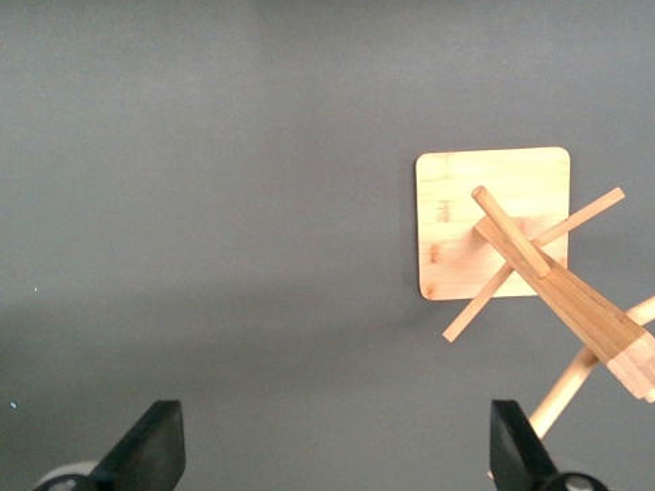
| more distant of the spot at pixel [445, 171] / the wooden rack at [535, 265] | the spot at pixel [445, 171] |
| more distant of the spot at pixel [485, 290] / the spot at pixel [76, 344] | the spot at pixel [76, 344] |
| more distant of the spot at pixel [159, 411] / the spot at pixel [279, 457] | the spot at pixel [279, 457] |
